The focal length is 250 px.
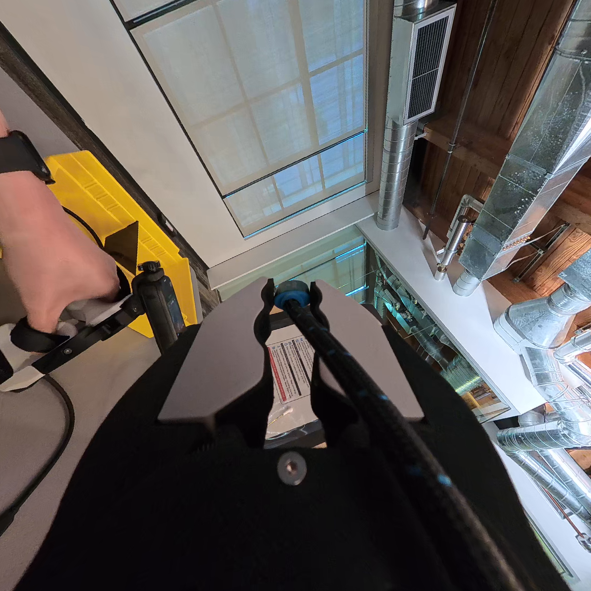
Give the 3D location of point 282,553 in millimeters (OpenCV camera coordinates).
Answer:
(-2, 42, 40)

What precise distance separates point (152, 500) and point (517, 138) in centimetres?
232.4

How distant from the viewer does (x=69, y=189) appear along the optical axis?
433 millimetres

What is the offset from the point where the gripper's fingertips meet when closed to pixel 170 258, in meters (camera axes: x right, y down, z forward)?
(-0.306, -0.085, 0.463)

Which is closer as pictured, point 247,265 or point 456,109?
point 456,109

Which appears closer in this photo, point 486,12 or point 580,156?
point 580,156

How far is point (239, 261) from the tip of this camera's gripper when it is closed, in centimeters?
378.6

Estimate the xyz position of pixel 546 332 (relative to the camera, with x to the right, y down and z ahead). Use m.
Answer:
(2.118, 0.310, 2.092)

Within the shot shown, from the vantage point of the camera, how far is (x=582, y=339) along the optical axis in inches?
71.54

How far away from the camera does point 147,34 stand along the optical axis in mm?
1945

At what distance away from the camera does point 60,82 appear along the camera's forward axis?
6.296ft

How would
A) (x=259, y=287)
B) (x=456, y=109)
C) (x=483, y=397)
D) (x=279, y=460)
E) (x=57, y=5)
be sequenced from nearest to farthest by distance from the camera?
(x=279, y=460) → (x=259, y=287) → (x=57, y=5) → (x=456, y=109) → (x=483, y=397)

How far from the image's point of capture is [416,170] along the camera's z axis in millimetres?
3446

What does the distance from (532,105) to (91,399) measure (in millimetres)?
2302

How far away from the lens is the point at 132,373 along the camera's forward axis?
42.8cm

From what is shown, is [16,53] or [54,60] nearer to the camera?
[16,53]

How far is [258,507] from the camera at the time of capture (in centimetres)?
4.5

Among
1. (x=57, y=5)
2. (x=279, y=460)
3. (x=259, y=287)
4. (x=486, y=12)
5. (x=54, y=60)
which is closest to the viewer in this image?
(x=279, y=460)

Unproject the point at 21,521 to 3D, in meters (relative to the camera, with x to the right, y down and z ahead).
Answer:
(-0.248, 0.205, 0.225)

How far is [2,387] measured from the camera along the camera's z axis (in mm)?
242

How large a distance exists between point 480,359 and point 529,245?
1.232 meters

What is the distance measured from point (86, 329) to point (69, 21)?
110.66 inches

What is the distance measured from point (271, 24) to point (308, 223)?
215.2cm

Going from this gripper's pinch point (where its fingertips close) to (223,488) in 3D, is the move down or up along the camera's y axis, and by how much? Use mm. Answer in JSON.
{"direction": "down", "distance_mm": 44}

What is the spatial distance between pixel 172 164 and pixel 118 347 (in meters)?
2.821

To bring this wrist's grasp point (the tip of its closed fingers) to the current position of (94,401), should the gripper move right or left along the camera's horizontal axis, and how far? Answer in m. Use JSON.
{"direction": "left", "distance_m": 0.276}

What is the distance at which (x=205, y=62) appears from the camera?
2.190 m
